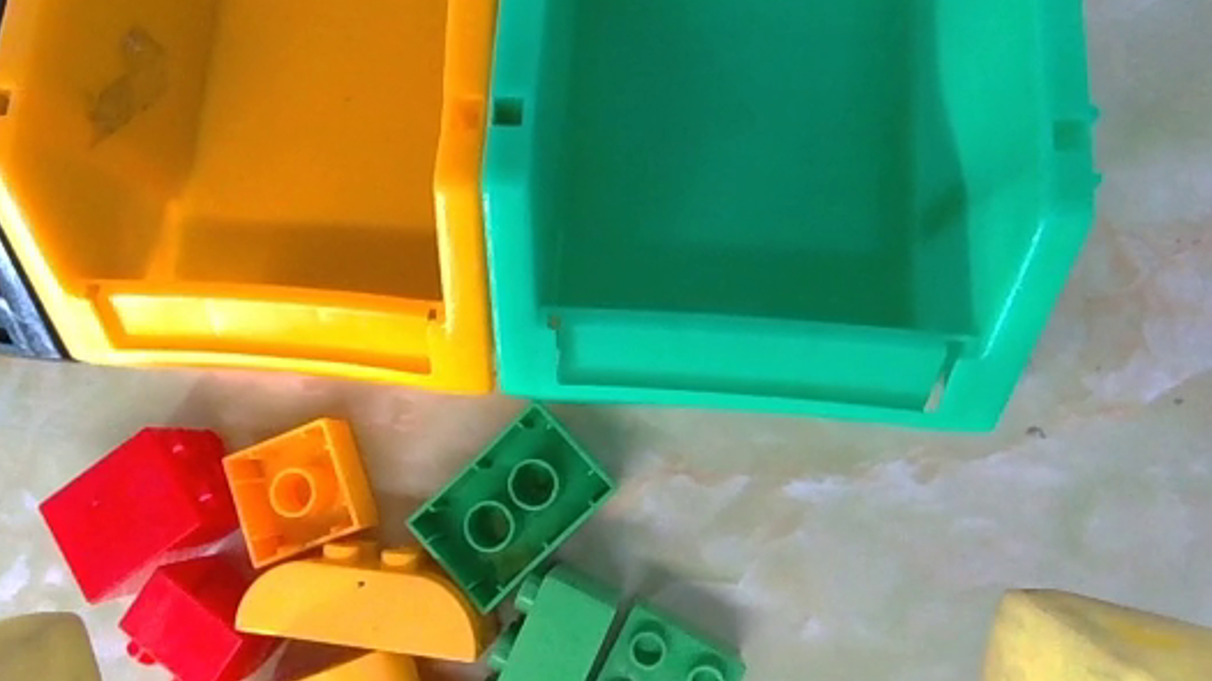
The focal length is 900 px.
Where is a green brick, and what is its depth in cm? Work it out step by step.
Location: (511, 509)
Edges: (444, 571), (577, 446)
Size in the image = √((577 − 444)² + (571 − 446)²) = 183 px
Actual size ≈ 4.7 cm
Distance = focal length × actual size ÷ size in the image = 900 × 4.7 ÷ 183 = 23.1 cm
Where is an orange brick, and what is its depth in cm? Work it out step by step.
Location: (301, 490)
Edges: (239, 512), (363, 468)
Size in the image = √((363 − 239)² + (512 − 468)²) = 132 px
Actual size ≈ 3.5 cm
Distance = focal length × actual size ÷ size in the image = 900 × 3.5 ÷ 132 = 23.9 cm
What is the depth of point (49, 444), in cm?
28.2
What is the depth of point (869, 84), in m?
0.26
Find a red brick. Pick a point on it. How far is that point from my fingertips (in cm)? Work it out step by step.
Where the fingertips would meet: at (538, 646), depth ≈ 9.3 cm
Red brick: at (135, 509), depth ≈ 24.1 cm
Ahead = object depth − fingertip depth = 24.1 − 9.3 = 14.8 cm
Right of the fingertips ≈ -10.6 cm
Down from the fingertips ≈ 2.1 cm
Total distance = √(ahead² + right² + down²) = √(14.8² + (-10.6)² + 2.1²) = 18.3 cm
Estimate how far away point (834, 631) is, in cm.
23.8
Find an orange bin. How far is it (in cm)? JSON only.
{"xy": [238, 305], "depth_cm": 23.1}
